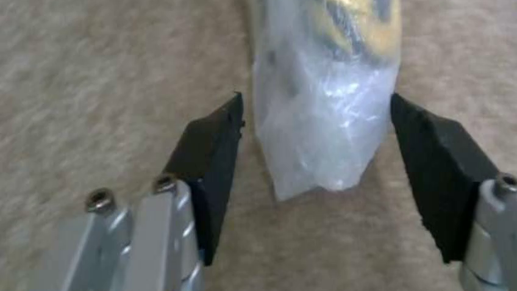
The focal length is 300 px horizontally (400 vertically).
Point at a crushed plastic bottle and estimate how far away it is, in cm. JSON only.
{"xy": [327, 81], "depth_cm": 12.0}
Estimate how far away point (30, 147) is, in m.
0.144
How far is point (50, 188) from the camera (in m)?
0.137
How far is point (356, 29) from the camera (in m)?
0.119
